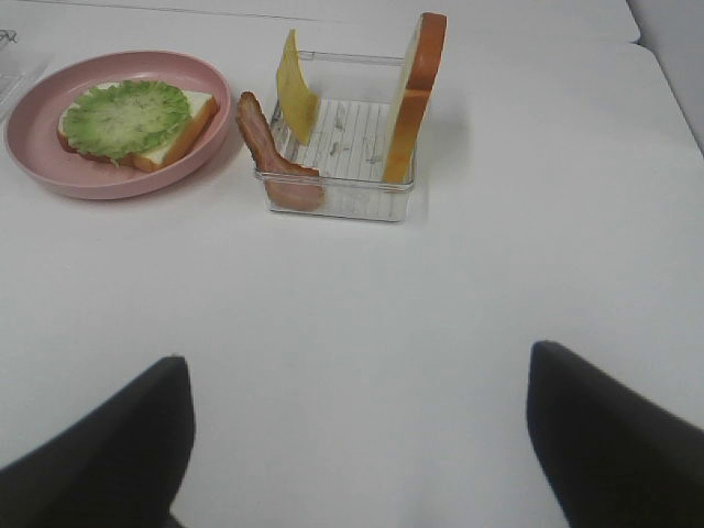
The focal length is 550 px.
How should I move, left or right, to get my gripper in line with the bacon strip?
=> left
what sideways move puts the gripper in line with the bread slice located at (424, 54)?
=> 5.9 cm to the right
How far should I advance the hand so its fingertips are level with the bacon strip?
=> 34.6 cm
In this camera frame, is the bread slice located at (424, 54) above or below where the gripper is pointing, i.e. should it move up or down?
=> up
How far forward, along the gripper's axis, is the bread slice located at (424, 54) from the tips of the jaws?
=> 32.4 cm
